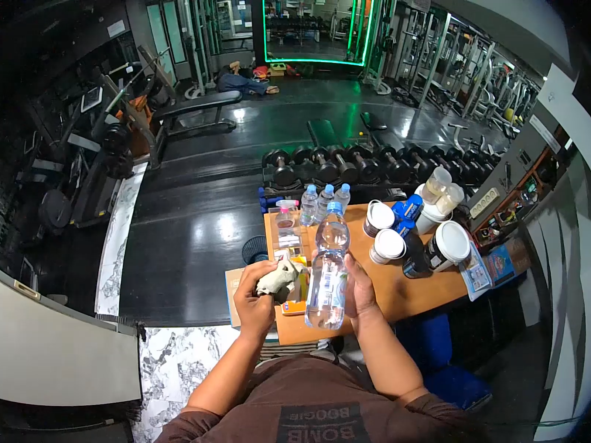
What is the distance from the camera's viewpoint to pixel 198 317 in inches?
57.30

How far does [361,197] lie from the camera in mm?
1912

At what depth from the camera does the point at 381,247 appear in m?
0.880

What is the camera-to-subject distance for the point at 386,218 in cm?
95.5

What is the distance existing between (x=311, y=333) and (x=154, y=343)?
4.402 ft

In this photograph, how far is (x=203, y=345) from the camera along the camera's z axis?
1.348m

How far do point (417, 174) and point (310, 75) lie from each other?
3237 mm

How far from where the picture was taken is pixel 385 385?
0.347 metres

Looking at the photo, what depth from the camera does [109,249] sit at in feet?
5.663

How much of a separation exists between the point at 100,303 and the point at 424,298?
96.46 inches

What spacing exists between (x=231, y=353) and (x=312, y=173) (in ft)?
3.010

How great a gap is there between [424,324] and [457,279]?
299 mm

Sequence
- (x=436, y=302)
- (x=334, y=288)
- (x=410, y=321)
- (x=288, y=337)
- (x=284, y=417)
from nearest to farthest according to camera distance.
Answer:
1. (x=284, y=417)
2. (x=334, y=288)
3. (x=288, y=337)
4. (x=436, y=302)
5. (x=410, y=321)

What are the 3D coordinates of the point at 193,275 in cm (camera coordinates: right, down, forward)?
(-83.8, 44.3, 169.3)

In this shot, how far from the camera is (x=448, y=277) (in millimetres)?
934

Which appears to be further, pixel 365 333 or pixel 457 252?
pixel 457 252

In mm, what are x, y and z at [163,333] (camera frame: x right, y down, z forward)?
(-993, 839, 1354)

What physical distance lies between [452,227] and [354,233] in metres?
0.487

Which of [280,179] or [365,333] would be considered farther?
[280,179]

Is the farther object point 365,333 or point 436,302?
point 436,302

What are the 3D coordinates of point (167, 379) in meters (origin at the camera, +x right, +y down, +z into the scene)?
(-0.932, 1.157, 1.164)

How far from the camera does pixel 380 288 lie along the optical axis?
2.996ft

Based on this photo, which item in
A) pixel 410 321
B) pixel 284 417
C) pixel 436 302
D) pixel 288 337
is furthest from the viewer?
pixel 410 321
